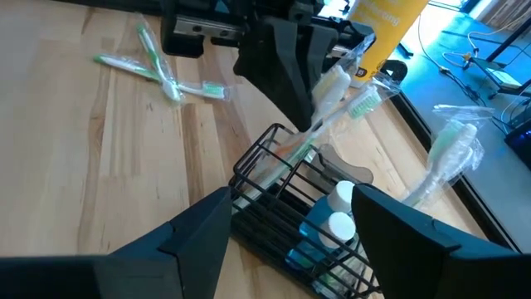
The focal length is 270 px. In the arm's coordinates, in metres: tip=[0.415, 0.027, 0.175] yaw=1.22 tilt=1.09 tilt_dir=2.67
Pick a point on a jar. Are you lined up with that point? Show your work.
Jar: pixel (383, 17)
Going straight down, the gripper lands at: (235, 297)
Offset right in the image ≈ 0.184 m
Offset up in the image ≈ 0.375 m
Image right, in the arm's axes = (cos(yaw), sin(yaw)) = (cos(1.22), sin(1.22)) = (0.344, 0.939)
Image up, in the arm's axes = (-sin(yaw), cos(yaw)) = (-0.939, 0.344)
Move = offset right × image right + offset up × image up = 0.184 × (0.344, 0.939) + 0.375 × (-0.939, 0.344) = (-0.289, 0.302) m
Goal = tip + move = (0.415, 0.027) + (-0.289, 0.302) = (0.126, 0.329) m
Distance to move = √((-0.289)² + 0.302²) = 0.418 m
Lined up (within 0.02 m)? 0.418 ≥ 0.02, so no
